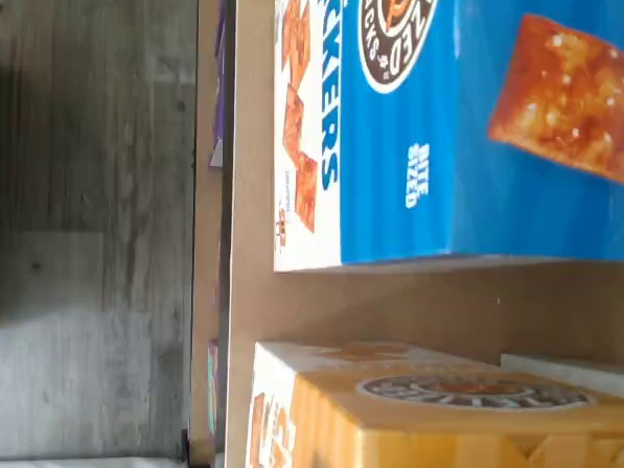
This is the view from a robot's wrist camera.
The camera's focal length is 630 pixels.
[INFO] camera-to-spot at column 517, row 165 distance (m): 0.115
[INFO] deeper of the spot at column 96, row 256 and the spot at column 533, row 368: spot at column 96, row 256
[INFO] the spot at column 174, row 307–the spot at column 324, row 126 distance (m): 0.843
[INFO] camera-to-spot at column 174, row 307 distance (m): 1.012
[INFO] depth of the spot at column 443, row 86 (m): 0.124
